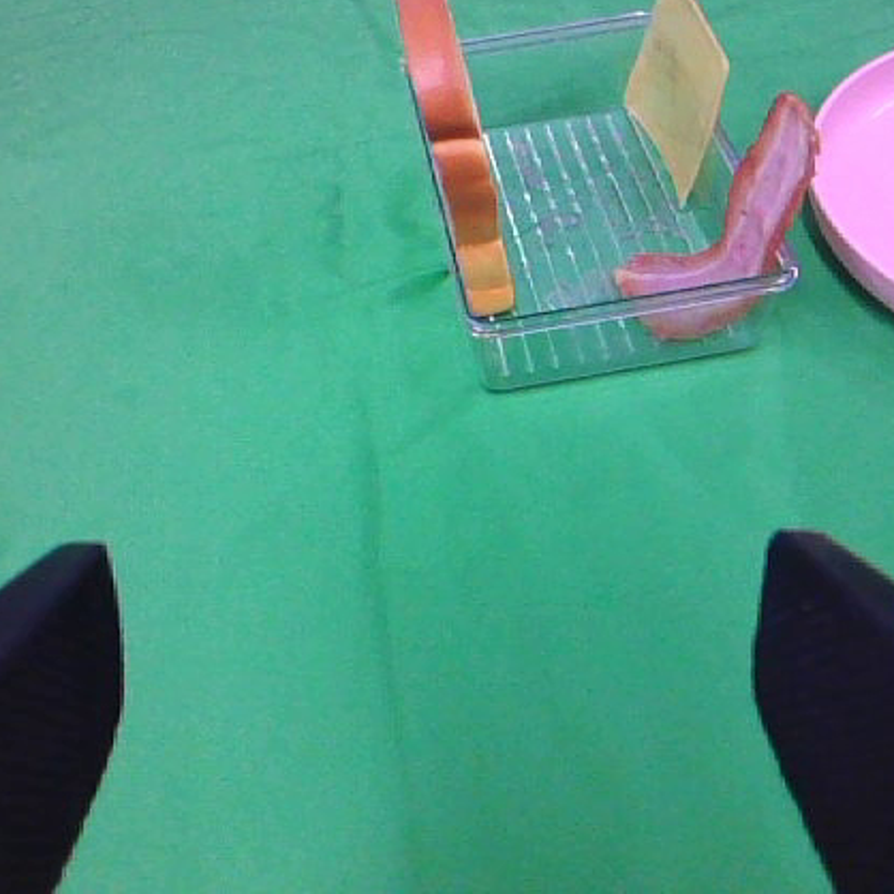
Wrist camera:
Determine if the green cloth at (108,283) is positioned left of the end effector. Return a boolean.
Answer:
true
Determine if the bacon strip at (773,176) is positioned left of the end effector. Return a boolean.
Answer:
false
Tell me the distance from the viewpoint to the green cloth. Give it in cm. Tell me briefly.
Answer:
The green cloth sits about 50.7 centimeters away.
Measured only along the gripper's pointing direction, how far away from the fingertips is the bacon strip at (773,176)? Give it in cm. Tell me briefly.
Answer:
31.7 centimeters.
